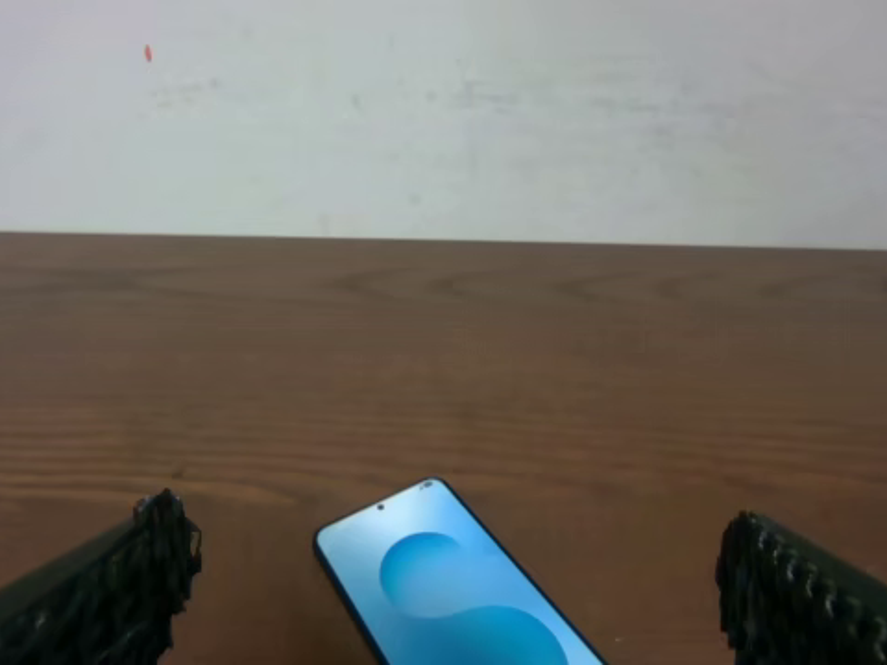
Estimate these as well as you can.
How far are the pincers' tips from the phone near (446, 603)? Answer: Around 0.187 m to the phone near (446, 603).
